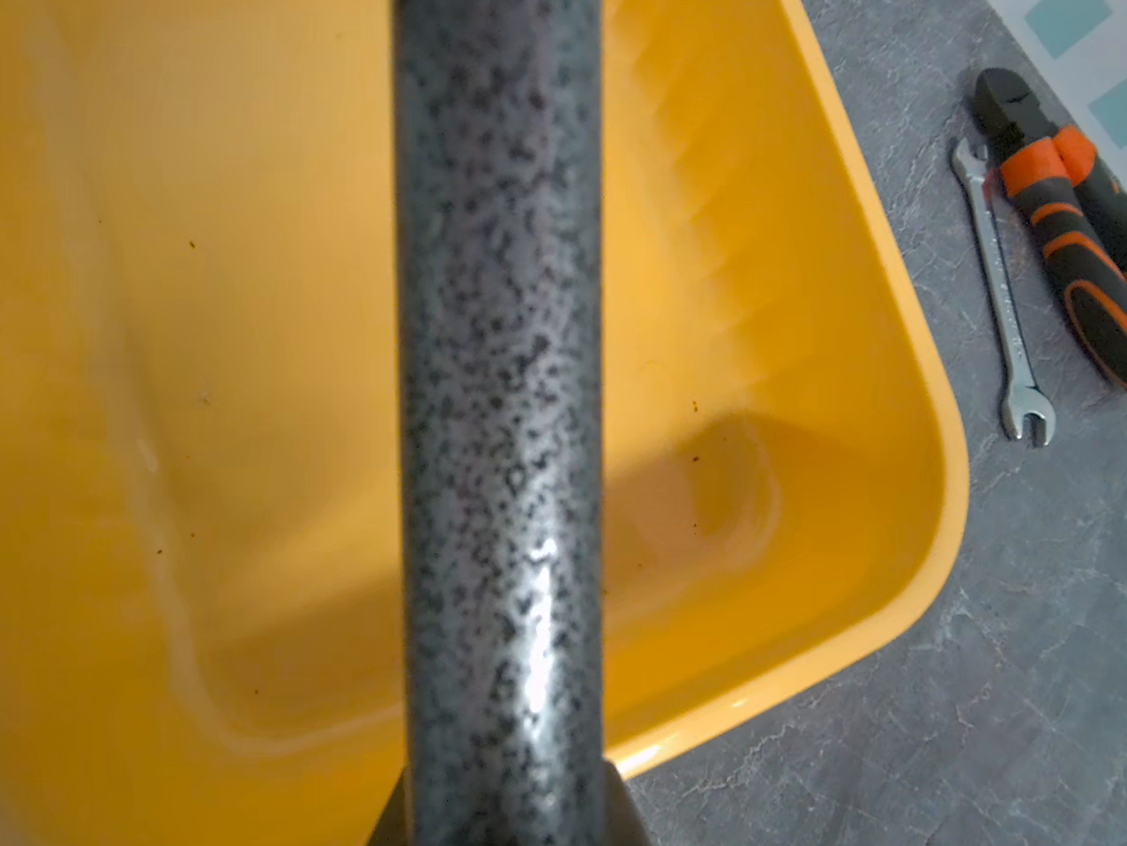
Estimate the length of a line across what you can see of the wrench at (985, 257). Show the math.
True size ≈ 13.6 cm
Edges: (956, 142), (1034, 445)
Apparent size = √((1034 − 956)² + (445 − 142)²) = 313 px
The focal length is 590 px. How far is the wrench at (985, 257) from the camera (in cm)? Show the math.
Distance from the camera = focal length × true size / apparent size = 590 × 13.6 / 313 = 25.6 cm
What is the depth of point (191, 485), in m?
0.191
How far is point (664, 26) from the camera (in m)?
0.230
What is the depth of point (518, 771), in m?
0.055
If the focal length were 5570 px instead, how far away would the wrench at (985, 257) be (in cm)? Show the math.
Distance from the camera = focal length × true size / apparent size = 5570 × 13.6 / 313 = 242.0 cm
